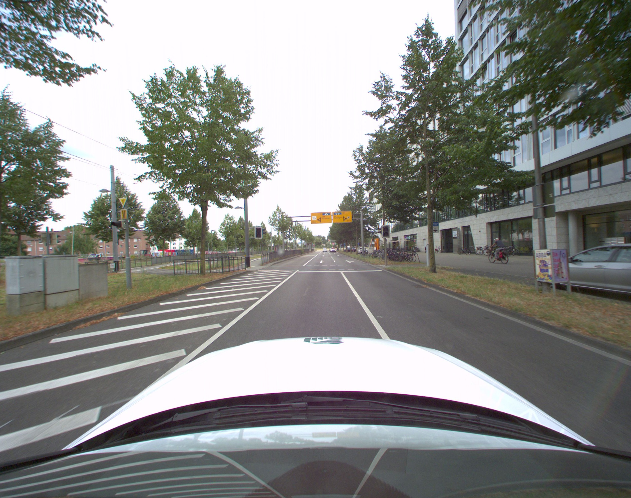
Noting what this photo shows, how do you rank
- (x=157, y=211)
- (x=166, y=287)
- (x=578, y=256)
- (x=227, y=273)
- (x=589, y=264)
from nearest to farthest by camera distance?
1. (x=589, y=264)
2. (x=578, y=256)
3. (x=166, y=287)
4. (x=227, y=273)
5. (x=157, y=211)

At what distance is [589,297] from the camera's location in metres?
5.89

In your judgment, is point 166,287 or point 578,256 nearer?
point 578,256

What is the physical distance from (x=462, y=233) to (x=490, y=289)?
28.7 m

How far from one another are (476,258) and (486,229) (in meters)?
6.83

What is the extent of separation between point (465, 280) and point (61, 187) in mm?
22445

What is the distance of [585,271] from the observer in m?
6.56

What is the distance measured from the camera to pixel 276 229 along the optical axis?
107ft

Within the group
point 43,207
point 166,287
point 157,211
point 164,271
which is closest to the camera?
point 166,287

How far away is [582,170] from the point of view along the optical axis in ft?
61.7

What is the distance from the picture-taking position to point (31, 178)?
41.8ft

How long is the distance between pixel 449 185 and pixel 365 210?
2864 centimetres

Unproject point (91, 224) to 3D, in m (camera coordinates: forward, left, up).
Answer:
(31.08, 30.09, 3.00)

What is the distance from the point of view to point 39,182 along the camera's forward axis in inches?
522

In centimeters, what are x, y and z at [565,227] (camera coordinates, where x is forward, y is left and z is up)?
(1909, -1985, 162)

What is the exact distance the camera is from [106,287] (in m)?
7.60

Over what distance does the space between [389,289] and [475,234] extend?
1046 inches

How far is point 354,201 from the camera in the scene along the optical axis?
135 feet

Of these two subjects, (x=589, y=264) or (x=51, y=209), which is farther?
(x=51, y=209)

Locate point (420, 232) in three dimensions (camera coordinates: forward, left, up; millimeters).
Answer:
(45813, -19551, 2842)

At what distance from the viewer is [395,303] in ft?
21.1

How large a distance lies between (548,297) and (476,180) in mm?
4932
